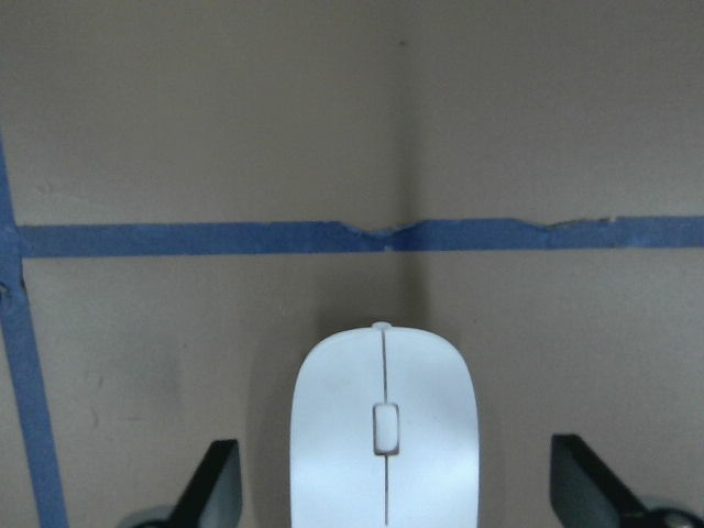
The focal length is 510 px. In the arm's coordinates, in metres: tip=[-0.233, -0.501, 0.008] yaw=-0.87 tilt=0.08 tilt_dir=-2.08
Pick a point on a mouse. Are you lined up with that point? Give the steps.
Mouse: at (385, 439)
Going straight down, the gripper lands at: (391, 448)
Gap right in the image ≈ -0.003 m
Gap up in the image ≈ 0.009 m
Image right, in the arm's axes = (cos(yaw), sin(yaw)) = (cos(-0.87), sin(-0.87)) = (0.645, -0.764)
Image up, in the arm's axes = (-sin(yaw), cos(yaw)) = (0.764, 0.645)
Move = gap right × image right + gap up × image up = -0.003 × (0.645, -0.764) + 0.009 × (0.764, 0.645) = (0.005, 0.008) m
Target = tip + move = (-0.233, -0.501) + (0.005, 0.008) = (-0.228, -0.493) m
Length of the move = √(0.005² + 0.008²) = 0.009 m
Lined up (within 0.02 m)? 0.009 < 0.02, so yes
